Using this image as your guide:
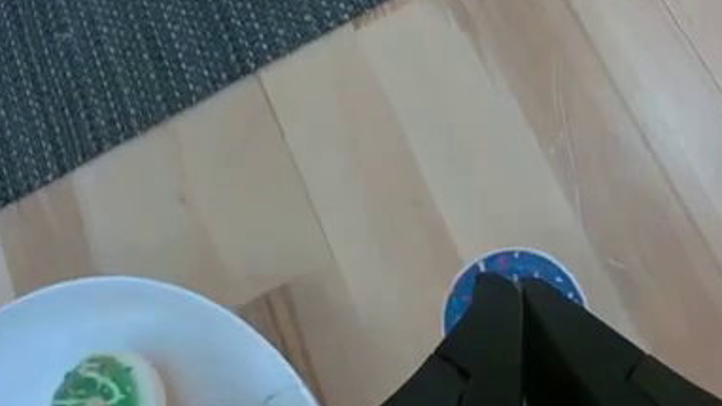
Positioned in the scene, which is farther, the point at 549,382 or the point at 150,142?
the point at 150,142

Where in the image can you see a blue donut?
[513,265]

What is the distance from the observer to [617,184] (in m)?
0.21

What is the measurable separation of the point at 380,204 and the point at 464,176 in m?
0.03

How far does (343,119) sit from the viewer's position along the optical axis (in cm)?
24.7

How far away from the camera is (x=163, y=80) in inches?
10.82

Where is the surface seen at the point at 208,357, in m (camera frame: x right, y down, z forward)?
(-0.053, 0.055, 0.232)

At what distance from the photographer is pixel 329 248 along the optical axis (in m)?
0.24

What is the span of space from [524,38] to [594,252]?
86mm

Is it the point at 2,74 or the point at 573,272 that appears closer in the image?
the point at 573,272

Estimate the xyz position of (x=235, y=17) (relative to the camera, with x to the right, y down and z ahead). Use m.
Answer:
(-0.052, -0.078, 0.269)

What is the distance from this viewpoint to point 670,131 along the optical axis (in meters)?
0.21

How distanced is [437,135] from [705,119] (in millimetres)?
98

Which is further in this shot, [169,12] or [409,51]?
[169,12]

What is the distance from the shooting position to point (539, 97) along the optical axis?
22.4cm

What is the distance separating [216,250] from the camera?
25.5 centimetres

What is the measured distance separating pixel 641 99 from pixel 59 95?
0.805 feet

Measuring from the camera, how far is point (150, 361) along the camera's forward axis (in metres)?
0.24
